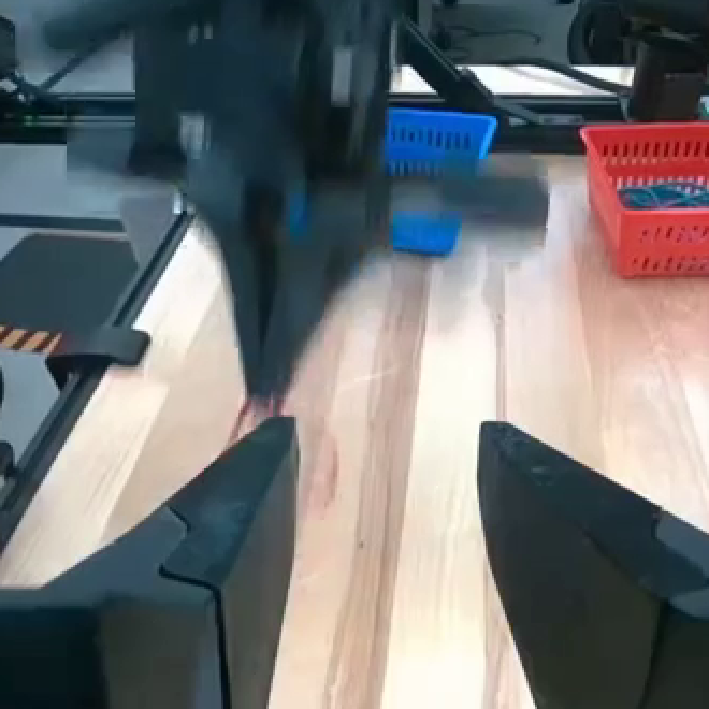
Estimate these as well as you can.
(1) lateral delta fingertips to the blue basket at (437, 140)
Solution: 0.07 m to the right, more or less.
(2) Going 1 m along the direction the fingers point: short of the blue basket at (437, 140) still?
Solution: No
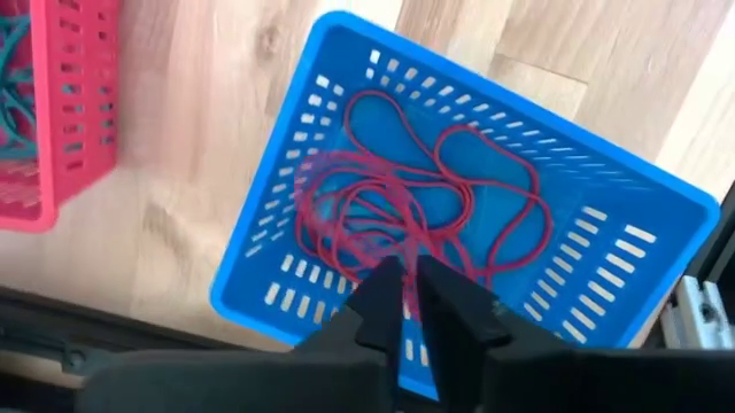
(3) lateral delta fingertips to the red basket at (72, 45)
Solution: 0.12 m to the left, more or less.
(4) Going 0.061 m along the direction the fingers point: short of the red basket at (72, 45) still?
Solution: No
